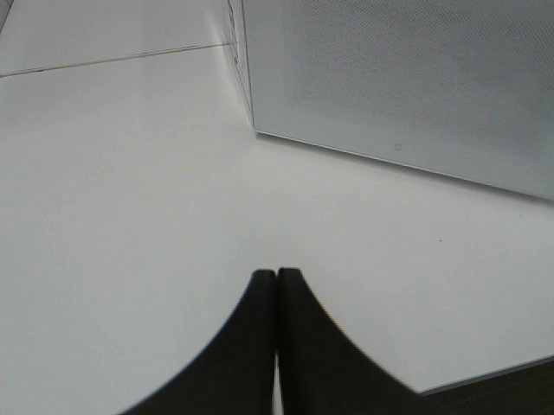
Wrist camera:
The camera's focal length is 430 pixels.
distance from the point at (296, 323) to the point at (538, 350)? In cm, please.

~34.3 centimetres.

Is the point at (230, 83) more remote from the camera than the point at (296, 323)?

Yes.

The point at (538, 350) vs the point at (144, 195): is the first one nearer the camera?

Yes.

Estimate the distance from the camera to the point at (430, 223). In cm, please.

~42.4 centimetres.

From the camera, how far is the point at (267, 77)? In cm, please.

~43.4 centimetres.

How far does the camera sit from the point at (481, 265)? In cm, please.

~39.2 centimetres.

